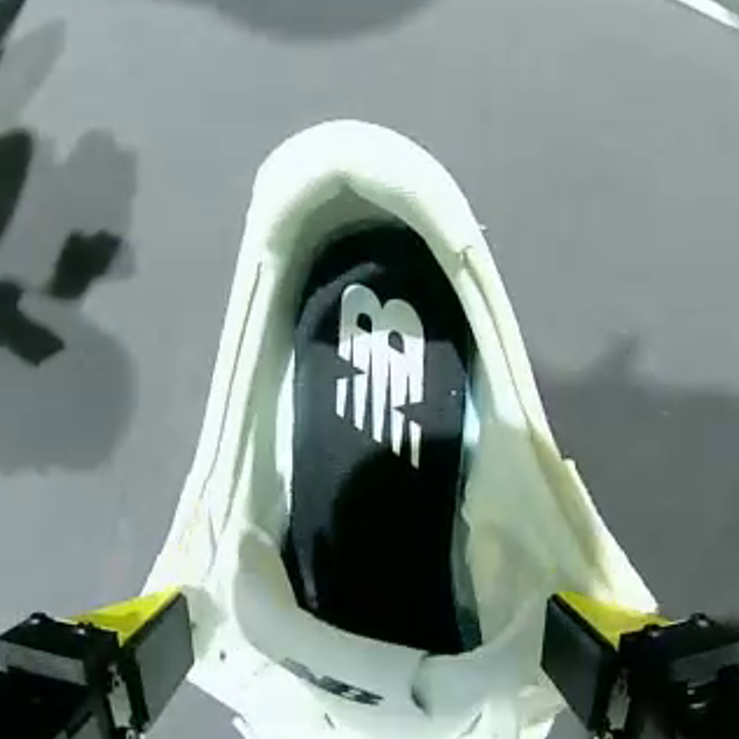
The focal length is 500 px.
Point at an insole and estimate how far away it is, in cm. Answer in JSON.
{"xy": [384, 330], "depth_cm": 16.4}
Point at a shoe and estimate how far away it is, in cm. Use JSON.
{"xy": [384, 518], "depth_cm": 16.5}
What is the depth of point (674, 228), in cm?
20.6
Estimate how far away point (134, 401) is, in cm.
21.5
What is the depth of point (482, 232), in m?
0.210
